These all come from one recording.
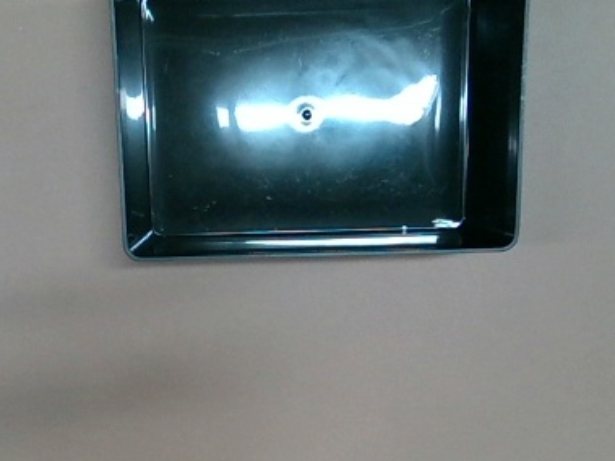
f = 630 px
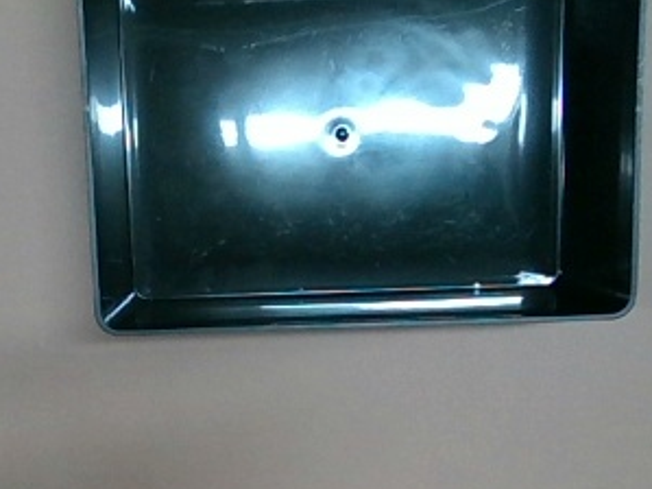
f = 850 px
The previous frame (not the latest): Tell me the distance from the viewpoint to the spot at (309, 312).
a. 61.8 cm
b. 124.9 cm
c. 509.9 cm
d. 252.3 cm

a.

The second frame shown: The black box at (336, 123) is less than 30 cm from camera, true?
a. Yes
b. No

b.

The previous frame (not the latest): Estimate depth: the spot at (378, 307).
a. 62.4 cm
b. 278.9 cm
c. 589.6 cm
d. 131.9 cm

a.

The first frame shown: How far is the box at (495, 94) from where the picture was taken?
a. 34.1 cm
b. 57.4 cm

b.

